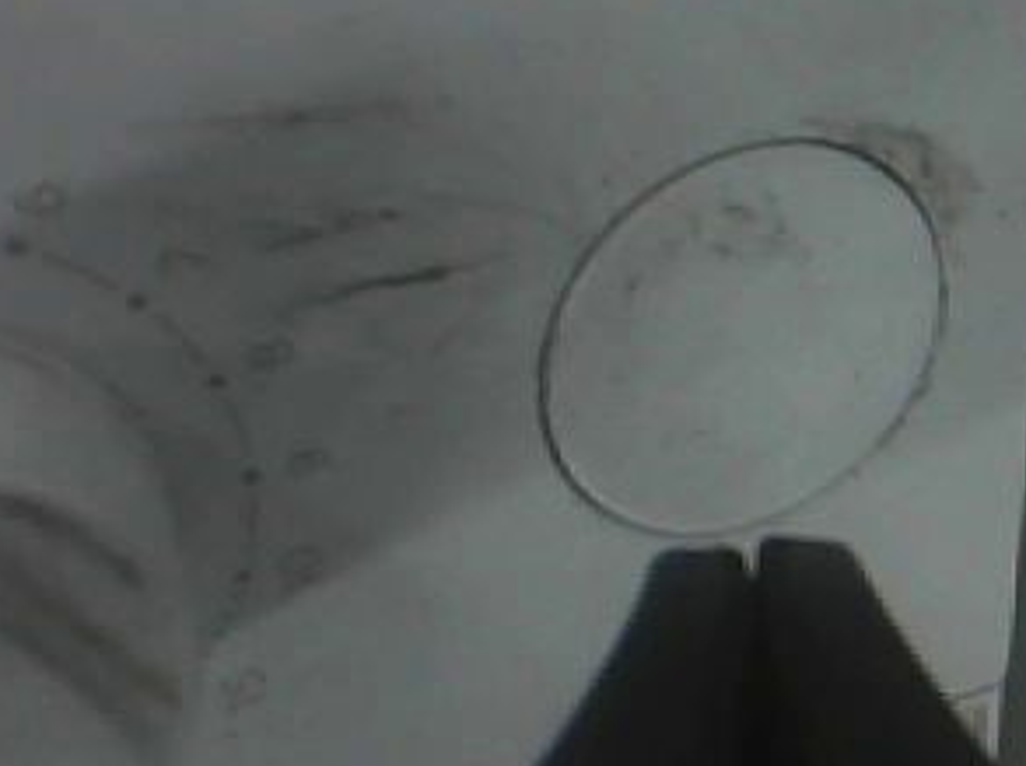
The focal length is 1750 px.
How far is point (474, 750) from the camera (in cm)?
14.2
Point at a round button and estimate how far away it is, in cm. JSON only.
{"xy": [744, 337], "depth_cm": 13.7}
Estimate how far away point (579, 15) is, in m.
0.119
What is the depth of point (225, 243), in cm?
11.4
